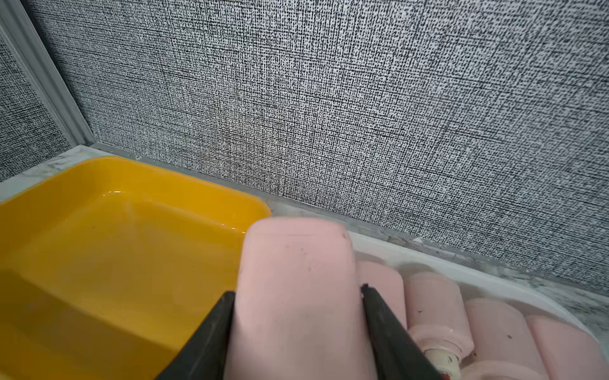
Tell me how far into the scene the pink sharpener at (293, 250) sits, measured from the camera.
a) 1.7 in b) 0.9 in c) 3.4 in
c)

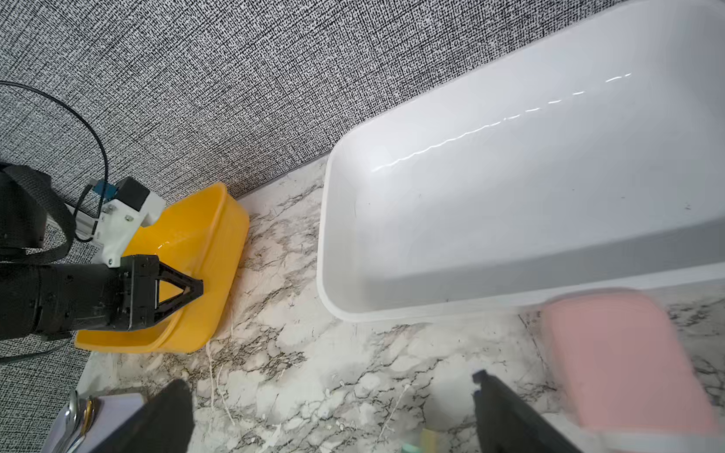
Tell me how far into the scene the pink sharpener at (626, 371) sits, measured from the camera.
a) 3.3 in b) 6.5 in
b)

